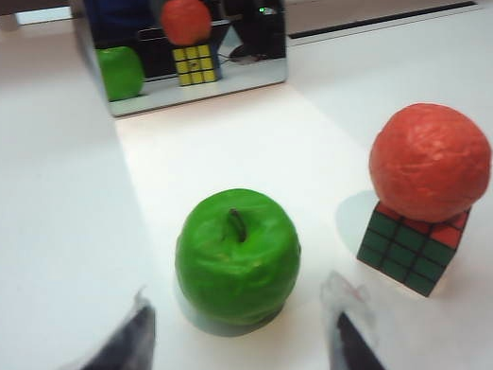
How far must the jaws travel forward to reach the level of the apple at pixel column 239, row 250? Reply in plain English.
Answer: That'd be 12.5 centimetres.
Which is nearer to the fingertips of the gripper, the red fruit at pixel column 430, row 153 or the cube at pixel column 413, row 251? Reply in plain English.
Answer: It would be the red fruit.
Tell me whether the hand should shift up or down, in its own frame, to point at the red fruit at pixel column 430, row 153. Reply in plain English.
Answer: Shift down.
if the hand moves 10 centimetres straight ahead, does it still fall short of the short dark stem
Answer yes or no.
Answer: Yes
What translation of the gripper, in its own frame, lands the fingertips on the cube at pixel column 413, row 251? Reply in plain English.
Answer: The fingertips will meet the cube at pixel column 413, row 251 after a gripper-frame move of 9.7 centimetres to the right, 12.2 centimetres down and 16.1 centimetres forward.
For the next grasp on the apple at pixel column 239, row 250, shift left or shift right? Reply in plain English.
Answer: Left for the apple at pixel column 239, row 250.
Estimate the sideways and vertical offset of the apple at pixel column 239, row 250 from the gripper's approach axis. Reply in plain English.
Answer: The gripper should go 1.7 centimetres to the left and 9.1 centimetres down.
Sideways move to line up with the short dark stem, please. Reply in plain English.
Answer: Looks like 1.8 centimetres to the left.
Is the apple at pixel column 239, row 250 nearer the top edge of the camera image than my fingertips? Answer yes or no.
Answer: Yes.
